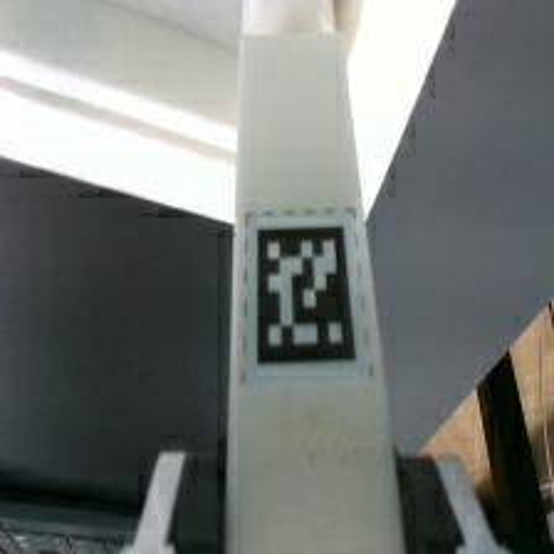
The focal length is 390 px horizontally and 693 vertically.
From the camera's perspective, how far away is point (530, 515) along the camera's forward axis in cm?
56.3

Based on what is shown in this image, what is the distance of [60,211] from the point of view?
0.207m

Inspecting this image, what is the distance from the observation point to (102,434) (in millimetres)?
341

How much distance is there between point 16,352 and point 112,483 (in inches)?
6.11

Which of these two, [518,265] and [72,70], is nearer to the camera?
[72,70]

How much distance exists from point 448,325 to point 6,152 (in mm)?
254

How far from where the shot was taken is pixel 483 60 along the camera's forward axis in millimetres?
167

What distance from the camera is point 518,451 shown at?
0.595 metres

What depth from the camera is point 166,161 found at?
0.157 metres

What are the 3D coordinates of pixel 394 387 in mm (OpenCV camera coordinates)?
(90, 51, 309)

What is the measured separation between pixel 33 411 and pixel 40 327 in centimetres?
8.6

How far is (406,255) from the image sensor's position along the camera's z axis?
0.754ft

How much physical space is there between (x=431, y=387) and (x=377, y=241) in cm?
12.4

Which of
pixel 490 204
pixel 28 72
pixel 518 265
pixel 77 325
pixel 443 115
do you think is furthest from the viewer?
pixel 77 325

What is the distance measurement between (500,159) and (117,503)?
0.410m

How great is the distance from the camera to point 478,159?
7.65 inches

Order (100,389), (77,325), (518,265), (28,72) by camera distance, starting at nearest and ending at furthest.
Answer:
(28,72)
(518,265)
(77,325)
(100,389)

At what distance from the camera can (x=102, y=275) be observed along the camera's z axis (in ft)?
0.767

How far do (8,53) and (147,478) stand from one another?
0.307m

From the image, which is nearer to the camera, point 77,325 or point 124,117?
point 124,117

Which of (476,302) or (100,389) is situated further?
(100,389)

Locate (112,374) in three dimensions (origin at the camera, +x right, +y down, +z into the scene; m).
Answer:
(-0.125, 0.043, 0.292)

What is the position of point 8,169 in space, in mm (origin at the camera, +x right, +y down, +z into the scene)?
(-134, -29, 192)
